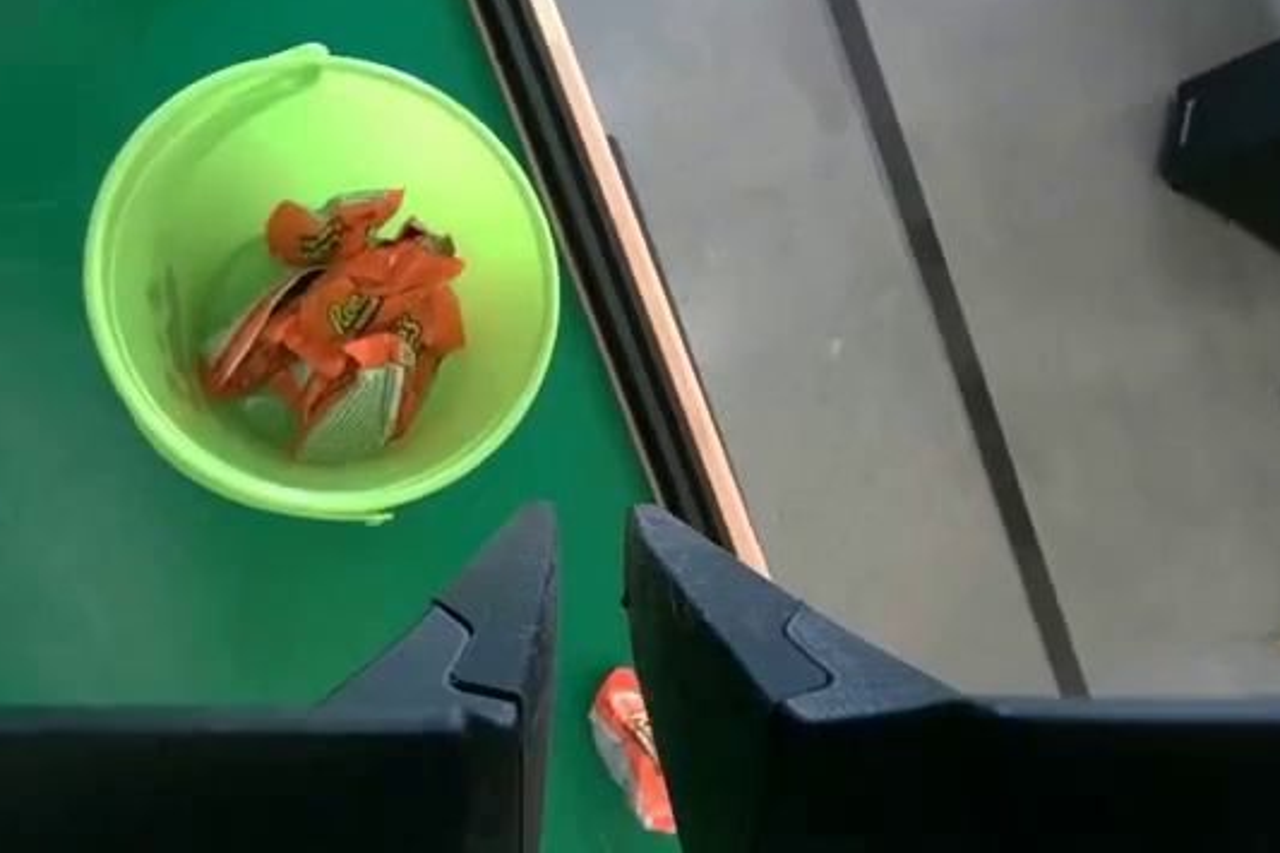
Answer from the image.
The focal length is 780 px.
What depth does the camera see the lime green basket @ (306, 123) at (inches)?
11.1 inches.
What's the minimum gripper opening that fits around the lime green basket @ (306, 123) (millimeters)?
146 millimeters.
